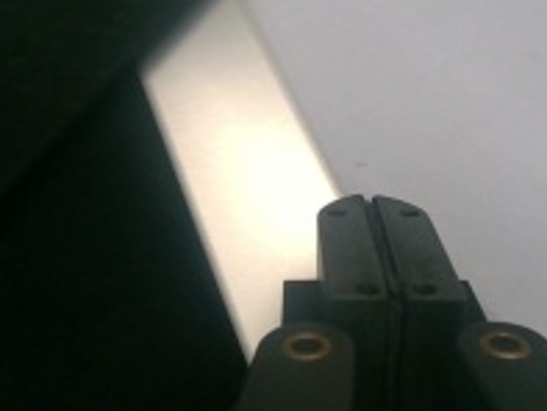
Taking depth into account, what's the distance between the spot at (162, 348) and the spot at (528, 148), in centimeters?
9.3 cm.
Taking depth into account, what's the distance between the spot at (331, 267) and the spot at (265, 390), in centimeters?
2.3 cm.
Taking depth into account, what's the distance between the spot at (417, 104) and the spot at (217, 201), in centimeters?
5.4 cm.
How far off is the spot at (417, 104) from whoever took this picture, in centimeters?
14.3 cm.
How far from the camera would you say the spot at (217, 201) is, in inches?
5.1 in.
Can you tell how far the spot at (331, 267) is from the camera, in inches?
3.2 in.
